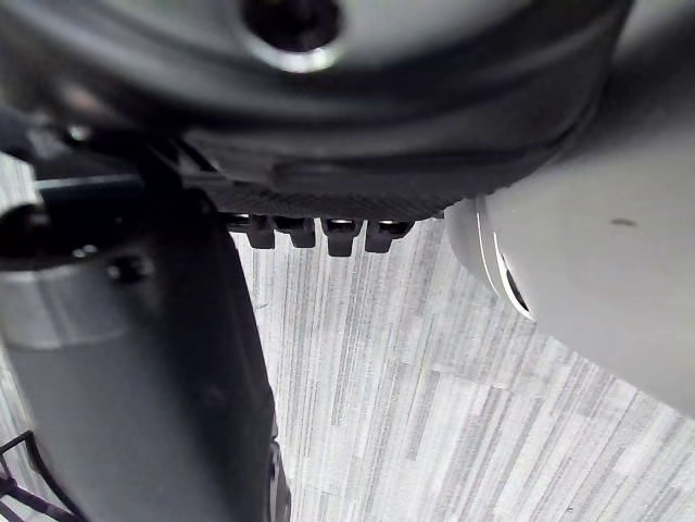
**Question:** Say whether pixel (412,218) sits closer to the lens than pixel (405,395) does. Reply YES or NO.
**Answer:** YES.

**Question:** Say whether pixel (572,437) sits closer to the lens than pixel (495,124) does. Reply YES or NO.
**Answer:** NO.

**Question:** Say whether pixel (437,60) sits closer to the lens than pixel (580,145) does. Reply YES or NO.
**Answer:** YES.

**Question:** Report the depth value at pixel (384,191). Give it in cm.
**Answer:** 6.2 cm.

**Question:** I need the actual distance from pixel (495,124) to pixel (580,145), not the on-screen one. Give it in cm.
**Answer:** 3.0 cm.

